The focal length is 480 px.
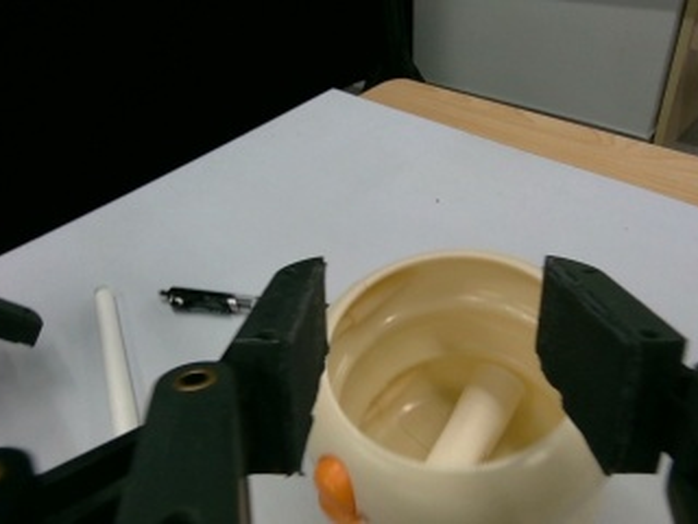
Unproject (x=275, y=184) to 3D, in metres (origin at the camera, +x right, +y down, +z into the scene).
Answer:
(-0.063, -0.068, 0.424)

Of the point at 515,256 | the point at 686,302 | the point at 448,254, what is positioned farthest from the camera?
the point at 515,256

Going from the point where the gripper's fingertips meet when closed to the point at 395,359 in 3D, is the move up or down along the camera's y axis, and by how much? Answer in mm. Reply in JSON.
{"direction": "down", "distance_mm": 31}

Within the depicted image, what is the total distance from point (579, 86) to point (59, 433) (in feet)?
4.88

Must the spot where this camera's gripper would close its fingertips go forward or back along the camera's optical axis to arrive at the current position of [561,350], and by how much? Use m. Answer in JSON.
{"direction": "back", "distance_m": 0.023}

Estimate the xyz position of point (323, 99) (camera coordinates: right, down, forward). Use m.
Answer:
(-0.027, -0.184, 0.541)

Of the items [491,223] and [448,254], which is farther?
[491,223]

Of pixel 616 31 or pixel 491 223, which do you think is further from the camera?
pixel 616 31

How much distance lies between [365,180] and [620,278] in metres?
0.21

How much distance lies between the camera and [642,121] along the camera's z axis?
4.147 feet

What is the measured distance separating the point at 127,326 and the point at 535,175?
12.34 inches

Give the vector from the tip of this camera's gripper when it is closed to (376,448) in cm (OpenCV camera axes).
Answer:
(-1.2, 4.2, 1.2)

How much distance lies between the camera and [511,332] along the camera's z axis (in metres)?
0.17

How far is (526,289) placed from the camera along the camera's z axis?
0.16 m

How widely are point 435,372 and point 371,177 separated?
241 millimetres

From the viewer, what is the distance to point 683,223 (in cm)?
28.9

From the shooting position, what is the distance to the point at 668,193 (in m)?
0.34

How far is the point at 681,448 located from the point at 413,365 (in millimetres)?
126

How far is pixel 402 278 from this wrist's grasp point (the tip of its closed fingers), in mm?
61

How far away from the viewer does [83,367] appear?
1.012ft

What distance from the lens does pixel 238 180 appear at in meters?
0.44

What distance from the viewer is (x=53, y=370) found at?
31.3cm

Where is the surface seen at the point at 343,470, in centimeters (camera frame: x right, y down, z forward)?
(-0.1, 5.5, 12.6)

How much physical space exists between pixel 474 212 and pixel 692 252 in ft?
0.46

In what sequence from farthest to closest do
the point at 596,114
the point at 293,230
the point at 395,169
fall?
the point at 596,114
the point at 395,169
the point at 293,230

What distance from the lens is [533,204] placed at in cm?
33.5

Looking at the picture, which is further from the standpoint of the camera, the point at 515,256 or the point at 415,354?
the point at 515,256
